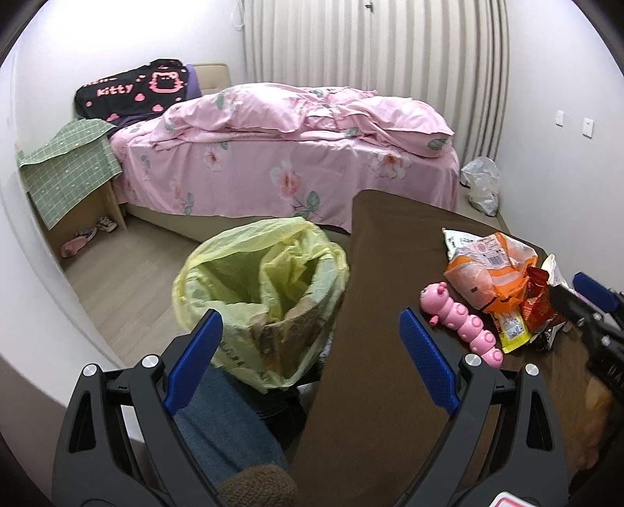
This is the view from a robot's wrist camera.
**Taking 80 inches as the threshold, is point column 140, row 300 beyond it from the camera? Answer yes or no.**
no

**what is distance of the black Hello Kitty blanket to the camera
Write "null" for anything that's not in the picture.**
42.3 inches

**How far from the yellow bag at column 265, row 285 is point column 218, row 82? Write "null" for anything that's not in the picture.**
96.3 inches

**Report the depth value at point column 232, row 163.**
29.1 inches

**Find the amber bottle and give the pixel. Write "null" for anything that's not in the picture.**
null

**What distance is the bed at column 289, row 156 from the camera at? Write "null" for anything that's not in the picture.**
25.5 inches

